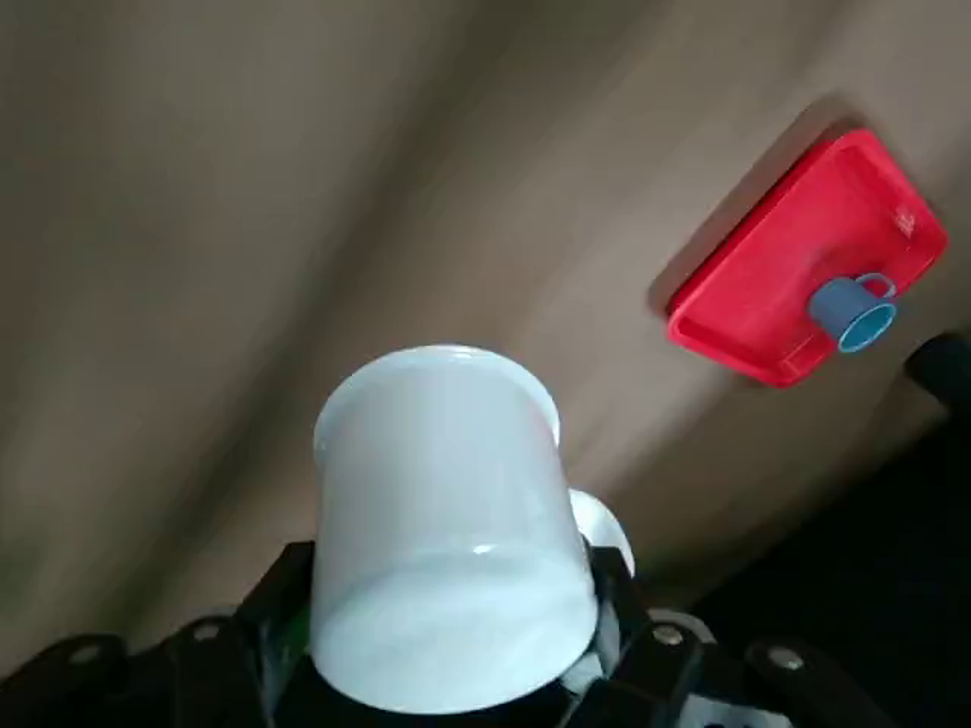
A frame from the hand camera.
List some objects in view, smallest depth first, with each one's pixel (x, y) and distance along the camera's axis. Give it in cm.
- red plastic tray: [844, 208]; 64.1 cm
- blue mug: [854, 317]; 69.4 cm

